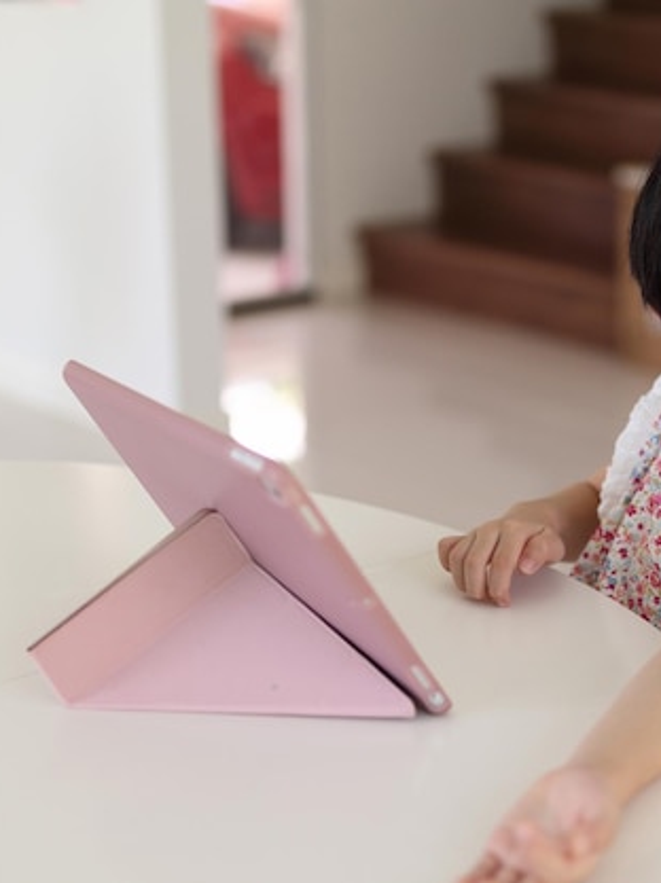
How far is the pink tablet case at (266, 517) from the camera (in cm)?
112.3
